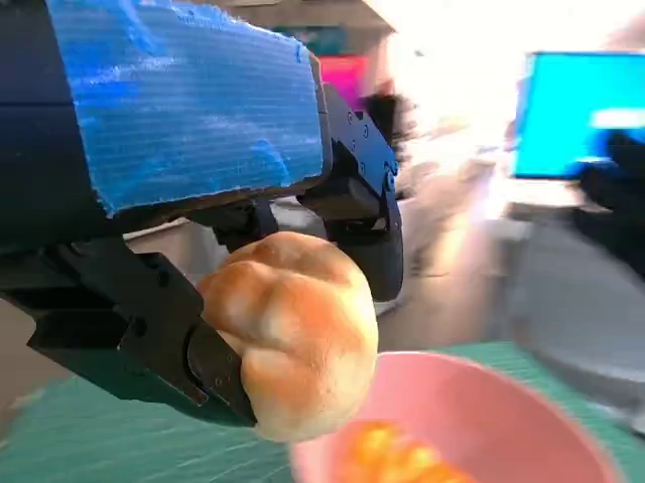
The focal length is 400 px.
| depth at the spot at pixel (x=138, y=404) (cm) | 39.5 |
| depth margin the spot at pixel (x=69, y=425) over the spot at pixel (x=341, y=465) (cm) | 8.5 |
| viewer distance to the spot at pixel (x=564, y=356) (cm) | 96.5 |
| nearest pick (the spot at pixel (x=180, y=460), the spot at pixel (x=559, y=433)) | spot at pixel (x=559, y=433) |
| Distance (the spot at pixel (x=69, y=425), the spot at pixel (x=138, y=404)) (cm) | 6.0 |
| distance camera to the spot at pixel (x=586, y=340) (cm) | 93.1 |
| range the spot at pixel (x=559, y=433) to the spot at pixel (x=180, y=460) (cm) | 29.8 |
